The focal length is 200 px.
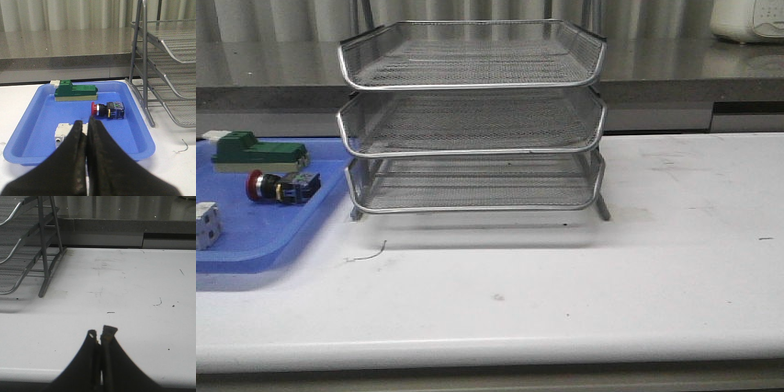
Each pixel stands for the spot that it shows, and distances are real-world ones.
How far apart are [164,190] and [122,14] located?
1.259 metres

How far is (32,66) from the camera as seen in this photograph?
2.137 ft

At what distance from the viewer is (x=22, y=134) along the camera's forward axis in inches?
15.49

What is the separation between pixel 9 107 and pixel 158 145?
0.386m

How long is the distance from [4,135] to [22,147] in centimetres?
7.4

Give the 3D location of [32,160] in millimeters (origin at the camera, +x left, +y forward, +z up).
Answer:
(106, 323, -99)

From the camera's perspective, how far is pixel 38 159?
0.324m

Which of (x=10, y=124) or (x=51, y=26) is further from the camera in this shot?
(x=51, y=26)

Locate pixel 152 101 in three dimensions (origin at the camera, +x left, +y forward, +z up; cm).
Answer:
(-13.9, 52.7, -1.0)

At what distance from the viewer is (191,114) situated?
48.5cm

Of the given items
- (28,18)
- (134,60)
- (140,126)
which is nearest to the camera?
(140,126)

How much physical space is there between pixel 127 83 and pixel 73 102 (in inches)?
8.05

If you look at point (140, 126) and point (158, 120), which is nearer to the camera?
point (140, 126)

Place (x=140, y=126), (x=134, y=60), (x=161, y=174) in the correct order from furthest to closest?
1. (x=134, y=60)
2. (x=140, y=126)
3. (x=161, y=174)

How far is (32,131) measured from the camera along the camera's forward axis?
0.430 meters

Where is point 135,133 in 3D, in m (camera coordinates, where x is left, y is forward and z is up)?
(-0.075, 0.406, -0.071)

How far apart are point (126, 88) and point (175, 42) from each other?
16.9 centimetres

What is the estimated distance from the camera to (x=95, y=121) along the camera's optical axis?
0.117 metres

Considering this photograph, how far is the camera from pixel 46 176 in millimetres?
63

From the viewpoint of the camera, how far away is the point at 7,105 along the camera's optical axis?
0.546 m

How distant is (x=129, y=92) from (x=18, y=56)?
0.389 meters

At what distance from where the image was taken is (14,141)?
36.6 centimetres

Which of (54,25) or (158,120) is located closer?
(158,120)
